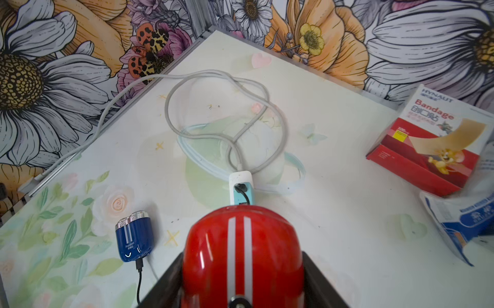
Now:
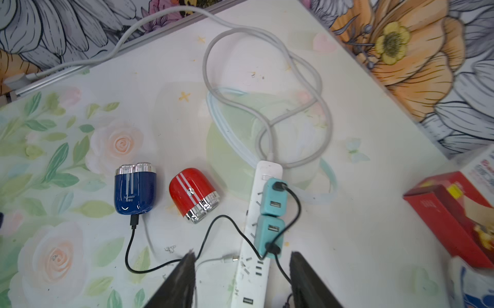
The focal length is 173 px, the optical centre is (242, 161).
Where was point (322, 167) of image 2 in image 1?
[287, 159]
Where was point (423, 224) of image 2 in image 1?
[392, 174]
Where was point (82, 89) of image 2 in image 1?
[78, 171]
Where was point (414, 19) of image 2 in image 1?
[317, 17]
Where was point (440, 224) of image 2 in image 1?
[402, 168]
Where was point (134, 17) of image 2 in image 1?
[107, 100]
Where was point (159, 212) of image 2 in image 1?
[160, 250]
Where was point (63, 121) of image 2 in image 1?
[69, 203]
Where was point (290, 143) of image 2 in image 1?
[254, 149]
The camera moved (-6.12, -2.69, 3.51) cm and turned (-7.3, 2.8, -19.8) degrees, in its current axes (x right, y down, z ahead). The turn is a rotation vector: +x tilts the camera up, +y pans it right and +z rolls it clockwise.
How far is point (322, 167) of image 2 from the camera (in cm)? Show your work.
Same point in image 1: (287, 159)
Lens distortion: small
Corrected for the turn = (287, 159) rotated by (7.3, -2.8, 19.8) degrees = (280, 151)
Parallax in x = 280 - 322 = -42 px
Pixels from centre = 280 - 242 = 38 px
Depth = (focal length × move right - pixels from centre × move ahead) / parallax = (173 × (-6.12) - 38 × 3.51) / (-42) = (-1058.76 - 133.38) / (-42) = -1192.14 / (-42) = 28.4 cm
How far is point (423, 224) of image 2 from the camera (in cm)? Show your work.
Same point in image 1: (392, 174)
Lens distortion: small
Corrected for the turn = (392, 174) rotated by (7.3, -2.8, 19.8) degrees = (367, 198)
Parallax in x = 367 - 423 = -56 px
Pixels from centre = 367 - 242 = 125 px
Depth = (focal length × move right - pixels from centre × move ahead) / parallax = (173 × (-6.12) - 125 × 3.51) / (-56) = (-1058.76 - 438.75) / (-56) = -1497.51 / (-56) = 26.7 cm
